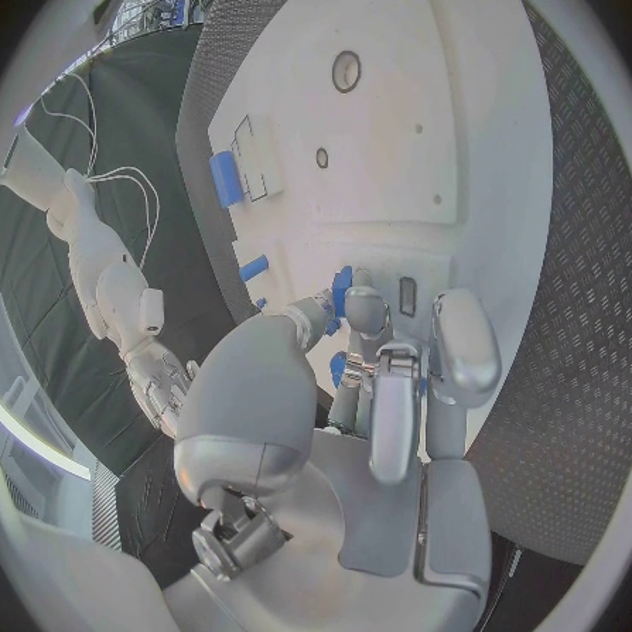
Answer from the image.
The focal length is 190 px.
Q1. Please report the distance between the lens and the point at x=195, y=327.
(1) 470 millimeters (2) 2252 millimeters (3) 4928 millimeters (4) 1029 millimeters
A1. 4

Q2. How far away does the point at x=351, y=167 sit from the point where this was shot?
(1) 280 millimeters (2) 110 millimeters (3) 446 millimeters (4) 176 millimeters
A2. 2

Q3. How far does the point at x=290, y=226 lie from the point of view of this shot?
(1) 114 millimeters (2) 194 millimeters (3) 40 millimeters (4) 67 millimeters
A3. 2

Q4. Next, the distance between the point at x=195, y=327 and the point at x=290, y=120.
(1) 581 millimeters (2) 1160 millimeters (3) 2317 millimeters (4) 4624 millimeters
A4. 2

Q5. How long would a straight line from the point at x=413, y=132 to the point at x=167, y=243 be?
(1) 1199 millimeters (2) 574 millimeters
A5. 1

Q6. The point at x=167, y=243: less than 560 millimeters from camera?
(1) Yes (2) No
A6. 2

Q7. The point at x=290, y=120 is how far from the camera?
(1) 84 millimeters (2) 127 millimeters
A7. 2

